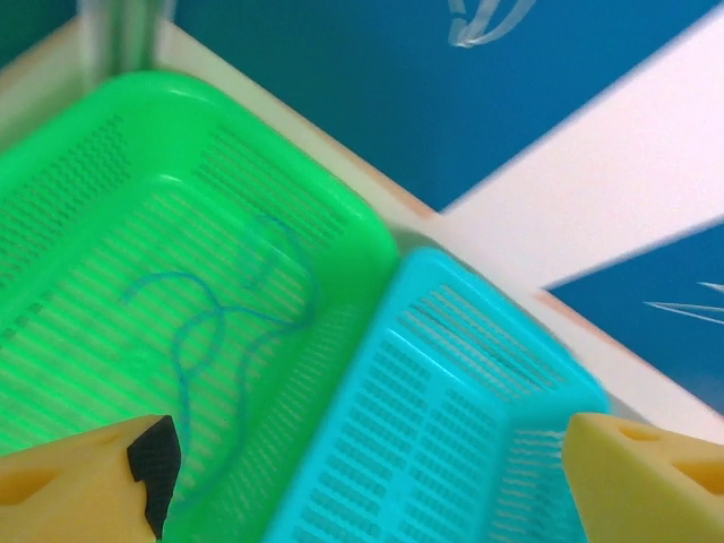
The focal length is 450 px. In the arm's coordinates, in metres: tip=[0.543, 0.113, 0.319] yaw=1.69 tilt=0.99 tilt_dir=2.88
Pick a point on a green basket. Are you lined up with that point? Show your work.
Green basket: pixel (68, 147)
Where the gripper would land if lowered vertically: (179, 469)
Gap right in the picture ≈ -0.110 m
Gap up in the picture ≈ 0.184 m
Picture right, in the arm's axes = (cos(yaw), sin(yaw)) = (cos(1.69), sin(1.69)) = (-0.119, 0.993)
Picture up, in the arm's axes = (-sin(yaw), cos(yaw)) = (-0.993, -0.119)
Move = gap right × picture right + gap up × picture up = -0.110 × (-0.119, 0.993) + 0.184 × (-0.993, -0.119) = (-0.170, -0.131) m
Target = tip + move = (0.543, 0.113) + (-0.170, -0.131) = (0.373, -0.018) m
Distance to move = √((-0.170)² + (-0.131)²) = 0.215 m
Lined up (within 0.02 m)? 0.215 ≥ 0.02, so no
